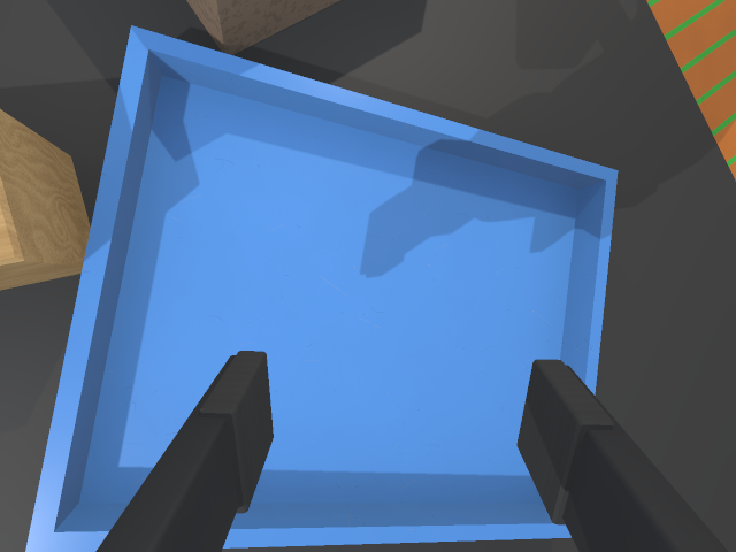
1. Camera-to-point (x=650, y=285) range? Roughly is fine. Use a full sentence.
Point (x=650, y=285) appears at a camera distance of 200 millimetres.
2. Measured from the camera, is point (x=347, y=82) farther than point (x=652, y=192)? Answer yes or no.
no
3. I'd like the distance from the camera to the tray @ (x=342, y=293). Roughly is fine. Use a full sentence.
The z-distance from the camera to the tray @ (x=342, y=293) is 152 millimetres.
4. Tell me the distance between the camera and point (x=192, y=110). Roughly is fine. Use a full sentence.
The depth of point (x=192, y=110) is 139 millimetres.
5. depth check: point (x=685, y=47) beyond point (x=390, y=377)? Answer yes or no.
yes
